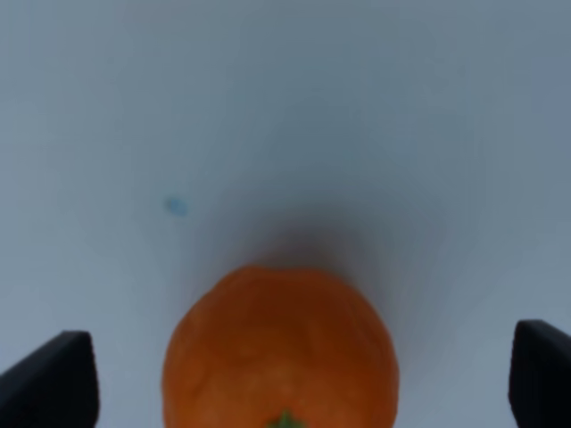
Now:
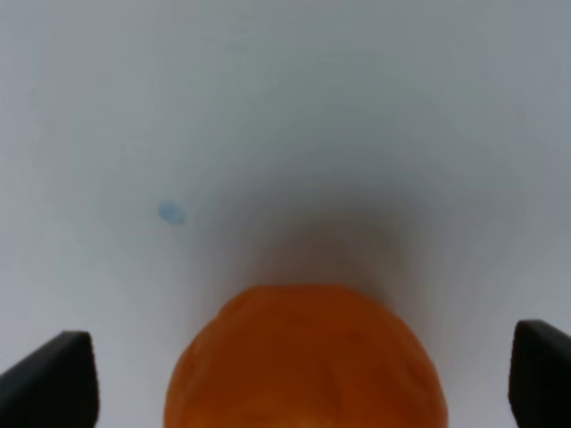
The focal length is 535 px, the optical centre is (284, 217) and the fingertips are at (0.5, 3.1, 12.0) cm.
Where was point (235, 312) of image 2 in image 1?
[228, 285]
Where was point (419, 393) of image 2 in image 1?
[374, 350]
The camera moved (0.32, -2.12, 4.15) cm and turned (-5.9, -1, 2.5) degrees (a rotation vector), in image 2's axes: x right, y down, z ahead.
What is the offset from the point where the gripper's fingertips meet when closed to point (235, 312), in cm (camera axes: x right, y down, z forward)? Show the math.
In image 1: (228, 285)
Lens distortion: small
Without the rotation = (228, 285) rotated by (5.9, 1, -2.5) degrees = (240, 232)
Parallax in y = 232 − 312 = -80 px
Pixels from centre = 232 − 217 = 15 px
Depth = (focal length × move down − pixels from centre × move ahead) / parallax = (535 × (-2.12) − 15 × 4.15) / (-80) = (-1134.2 − 62.25) / (-80) = -1196.45 / (-80) = 15.0 cm
Right of the camera = (x − centre x) × depth / focal length = (235 − 284) × 15.0 / 535 = -1.4 cm
Down from the camera = (y − centre y) × depth / focal length = (312 − 217) × 15.0 / 535 = 2.7 cm
From the fingertips = (right, down, depth) − fingertips = (-1.4, 2.7, 15.0) − (0.5, 3.1, 12.0) = (-1.9, -0.4, 3.0) cm
Between the fingers? no
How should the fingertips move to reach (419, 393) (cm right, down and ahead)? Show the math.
In image 1: (374, 350)
Lens distortion: small
Without the rotation = (374, 350) rotated by (5.9, 1, -2.5) degrees = (386, 289)
Parallax in y = 289 − 393 = -104 px
Pixels from centre = 289 − 217 = 72 px
Depth = (focal length × move down − pixels from centre × move ahead) / parallax = (535 × (-2.12) − 72 × 4.15) / (-104) = (-1134.2 − 298.8) / (-104) = -1433 / (-104) = 13.8 cm
Right of the camera = (x − centre x) × depth / focal length = (419 − 284) × 13.8 / 535 = 3.5 cm
Down from the camera = (y − centre y) × depth / focal length = (393 − 217) × 13.8 / 535 = 4.5 cm
From the fingertips = (right, down, depth) − fingertips = (3.5, 4.5, 13.8) − (0.5, 3.1, 12.0) = (3.0, 1.4, 1.8) cm
Between the fingers? no
